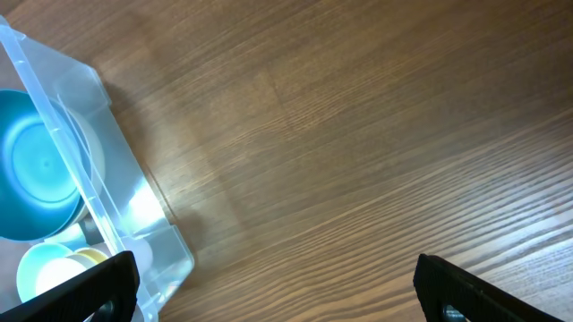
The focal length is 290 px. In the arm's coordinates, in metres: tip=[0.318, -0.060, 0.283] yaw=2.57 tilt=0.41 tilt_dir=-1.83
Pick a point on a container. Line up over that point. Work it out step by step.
Container: at (58, 80)
Where the gripper would land: (314, 178)
Error right in the picture: about -0.302 m
Error up in the picture: about 0.118 m
Picture right, in the arm's axes = (cos(yaw), sin(yaw)) = (cos(2.57), sin(2.57)) = (-0.841, 0.541)
Picture up, in the arm's axes = (-sin(yaw), cos(yaw)) = (-0.541, -0.841)
Move = error right * picture right + error up * picture up = -0.302 * (-0.841, 0.541) + 0.118 * (-0.541, -0.841) = (0.190, -0.263) m
Goal = tip + move = (0.318, -0.060) + (0.190, -0.263) = (0.508, -0.323) m
Distance to move = sqrt(0.190^2 + (-0.263)^2) = 0.324 m
Already lined up (within 0.02 m)? 0.324 >= 0.02, so no
